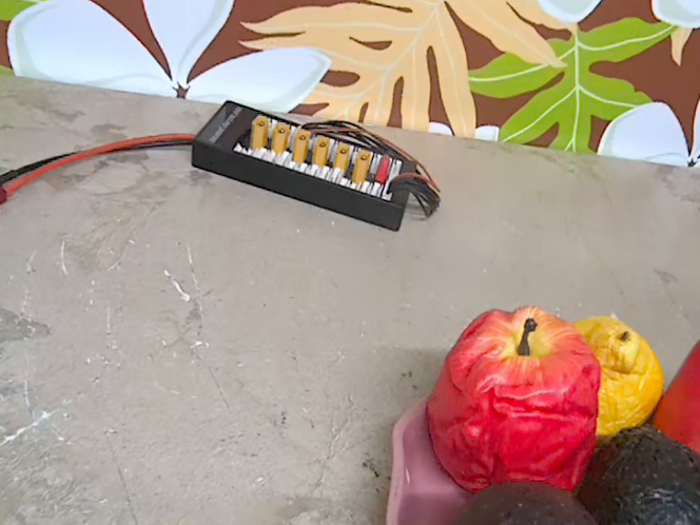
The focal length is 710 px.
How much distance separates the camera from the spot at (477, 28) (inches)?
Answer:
The spot at (477, 28) has a depth from the camera of 24.2 inches.
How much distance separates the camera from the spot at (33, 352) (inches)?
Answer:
The spot at (33, 352) has a depth from the camera of 12.6 inches.
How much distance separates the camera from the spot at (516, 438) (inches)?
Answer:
The spot at (516, 438) has a depth from the camera of 10.0 inches.
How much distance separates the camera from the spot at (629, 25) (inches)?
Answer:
The spot at (629, 25) has a depth from the camera of 25.2 inches.
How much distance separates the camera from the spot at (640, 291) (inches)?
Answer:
The spot at (640, 291) has a depth from the camera of 18.8 inches.
